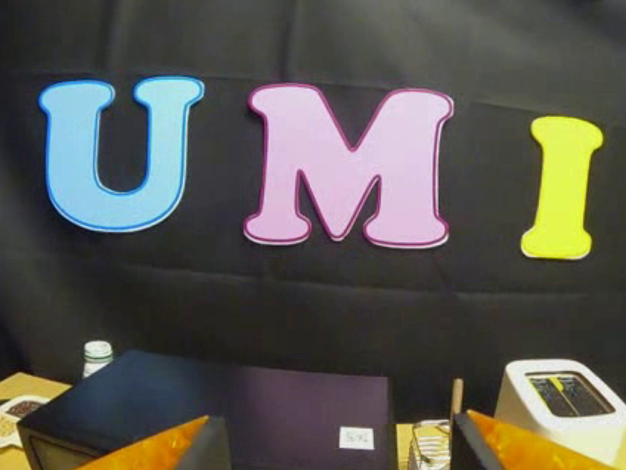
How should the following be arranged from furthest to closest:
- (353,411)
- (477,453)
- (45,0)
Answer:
(45,0) → (353,411) → (477,453)

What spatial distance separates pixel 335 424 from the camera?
0.400 m

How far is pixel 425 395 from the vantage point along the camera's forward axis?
871 millimetres

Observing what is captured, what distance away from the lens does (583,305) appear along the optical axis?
0.871 m

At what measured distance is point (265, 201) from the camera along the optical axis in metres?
0.845

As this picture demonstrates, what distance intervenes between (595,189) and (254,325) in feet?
2.408

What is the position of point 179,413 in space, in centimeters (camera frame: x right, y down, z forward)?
(-12.4, 18.6, 40.4)

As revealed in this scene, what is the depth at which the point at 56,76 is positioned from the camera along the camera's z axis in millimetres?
813

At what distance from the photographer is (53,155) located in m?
0.824

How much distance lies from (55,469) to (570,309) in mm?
921

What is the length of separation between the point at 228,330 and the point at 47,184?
1.544ft

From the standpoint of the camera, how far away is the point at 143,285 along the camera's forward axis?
85.0 centimetres

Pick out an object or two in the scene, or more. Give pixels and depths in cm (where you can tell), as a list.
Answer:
- small shiny container (430, 466): 52.6 cm
- white-capped bottle (98, 356)
- small dish (9, 419)
- black toaster oven (260, 466): 32.8 cm
- white pop-up toaster (564, 405): 47.4 cm

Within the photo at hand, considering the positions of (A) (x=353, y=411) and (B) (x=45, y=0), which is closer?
(A) (x=353, y=411)

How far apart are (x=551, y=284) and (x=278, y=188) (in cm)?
56.8

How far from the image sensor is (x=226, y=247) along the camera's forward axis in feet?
2.788

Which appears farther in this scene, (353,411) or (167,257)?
(167,257)

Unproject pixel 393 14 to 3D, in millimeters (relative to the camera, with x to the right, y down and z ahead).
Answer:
(148, -482, 825)
